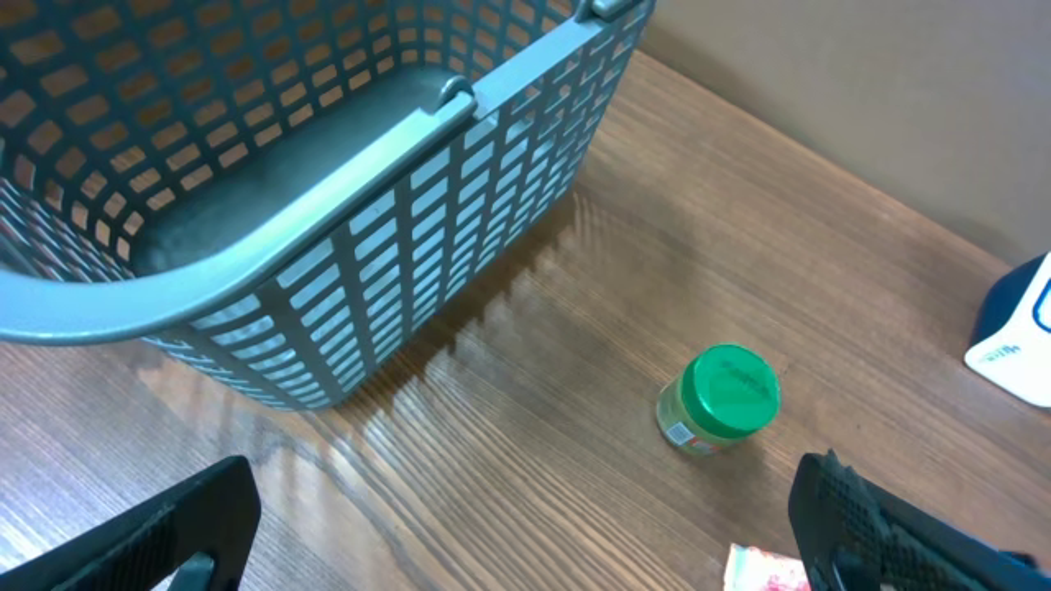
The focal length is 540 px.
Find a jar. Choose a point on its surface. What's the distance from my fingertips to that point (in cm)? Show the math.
Where the fingertips would meet: pixel (521, 485), depth ≈ 9.5 cm
Jar: pixel (720, 401), depth ≈ 37.5 cm
Forward = object depth − fingertip depth = 37.5 − 9.5 = 28.0 cm
Right of the fingertips ≈ 13.7 cm
Down from the fingertips ≈ 4.0 cm
Total distance = √(forward² + right² + down²) = √(28.0² + 13.7² + 4.0²) = 31.4 cm
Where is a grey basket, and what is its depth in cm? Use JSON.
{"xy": [283, 158], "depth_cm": 51.0}
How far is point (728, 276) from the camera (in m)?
0.53
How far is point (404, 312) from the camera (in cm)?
36.4
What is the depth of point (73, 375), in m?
0.41
